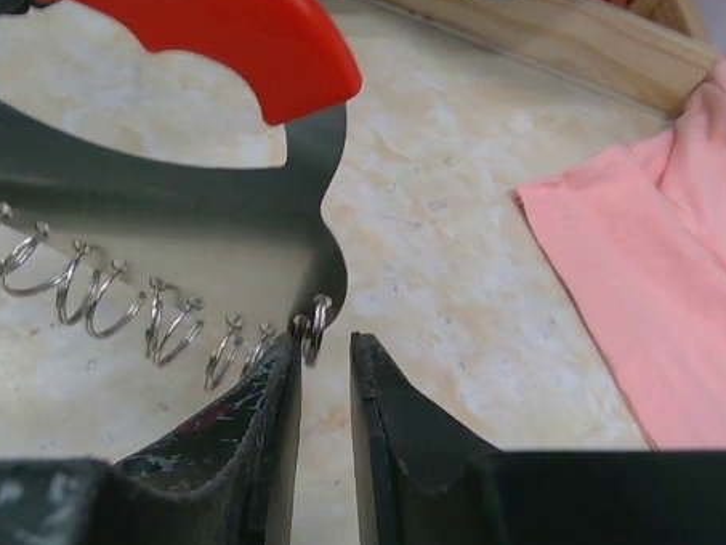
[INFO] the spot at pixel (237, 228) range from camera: 0.151 m
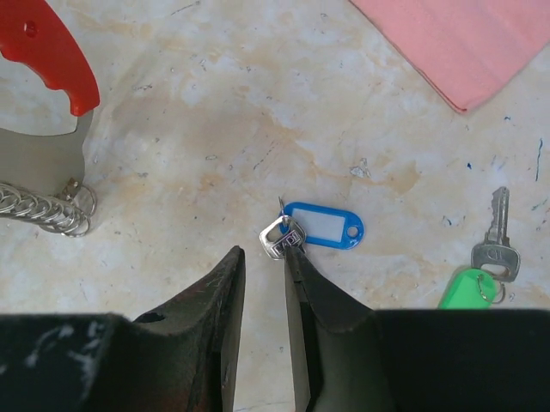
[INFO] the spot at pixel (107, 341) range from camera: 0.032 m
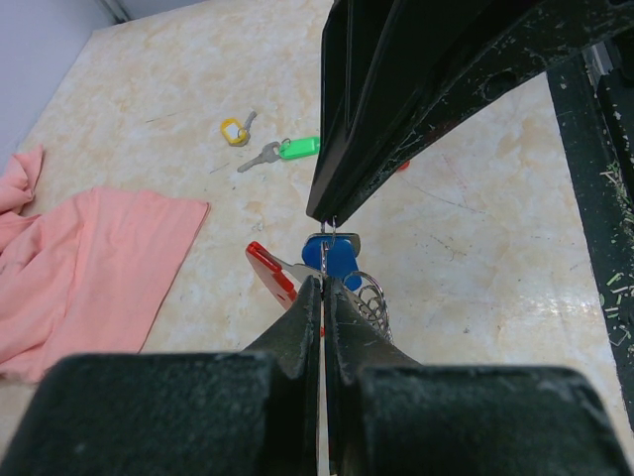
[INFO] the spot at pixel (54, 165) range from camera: 0.523 m
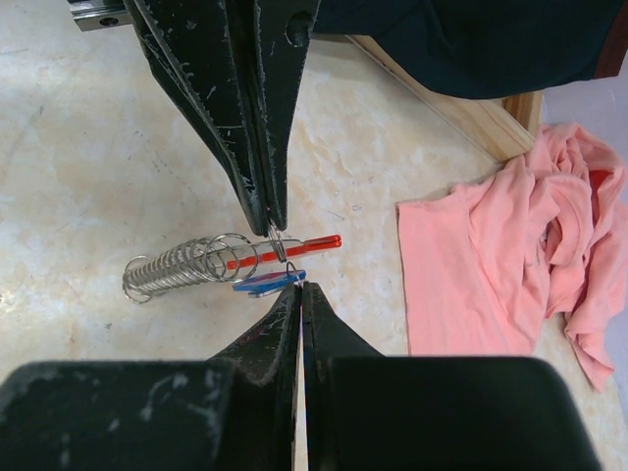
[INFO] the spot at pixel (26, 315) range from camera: 0.231 m
